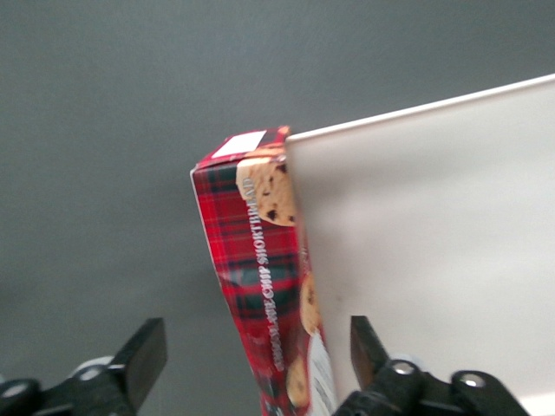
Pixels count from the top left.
### Determine the lateral and vertical displacement of the end effector required to align it with the red cookie box at (264, 295) in the gripper frame. (in centimetres) Round it.
Adjust 1 cm right and 2 cm up.

